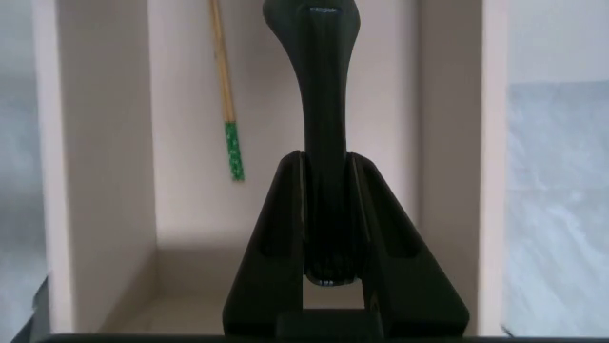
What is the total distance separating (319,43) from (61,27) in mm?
227

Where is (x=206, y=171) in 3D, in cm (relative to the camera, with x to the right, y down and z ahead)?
(-11.8, 0.1, 37.5)

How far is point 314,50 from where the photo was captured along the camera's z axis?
0.426ft

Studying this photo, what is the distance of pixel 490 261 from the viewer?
24.0cm

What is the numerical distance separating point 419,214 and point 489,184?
132 mm

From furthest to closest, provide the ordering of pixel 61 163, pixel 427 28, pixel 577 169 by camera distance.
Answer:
pixel 577 169, pixel 427 28, pixel 61 163

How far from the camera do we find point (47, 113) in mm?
235

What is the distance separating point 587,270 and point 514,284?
6.80 inches

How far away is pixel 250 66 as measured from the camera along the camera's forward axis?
365 mm

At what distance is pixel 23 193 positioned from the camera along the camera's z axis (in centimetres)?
76.1

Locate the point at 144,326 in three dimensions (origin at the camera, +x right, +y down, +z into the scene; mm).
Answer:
(-161, 156, 312)

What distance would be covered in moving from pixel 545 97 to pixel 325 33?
791 mm

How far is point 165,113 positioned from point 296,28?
288 mm

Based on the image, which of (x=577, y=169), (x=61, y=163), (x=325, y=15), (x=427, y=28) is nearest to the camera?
(x=325, y=15)

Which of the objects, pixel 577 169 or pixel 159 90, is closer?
pixel 159 90

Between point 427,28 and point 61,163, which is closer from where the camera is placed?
point 61,163

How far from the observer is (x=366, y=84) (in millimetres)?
365

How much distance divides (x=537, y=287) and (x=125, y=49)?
953mm

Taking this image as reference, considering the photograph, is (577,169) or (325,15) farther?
(577,169)

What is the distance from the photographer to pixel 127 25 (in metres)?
0.322

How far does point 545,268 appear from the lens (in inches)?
29.13

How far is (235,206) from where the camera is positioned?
0.376 m

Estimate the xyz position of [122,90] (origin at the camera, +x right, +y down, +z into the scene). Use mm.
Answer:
(-184, -82, 313)
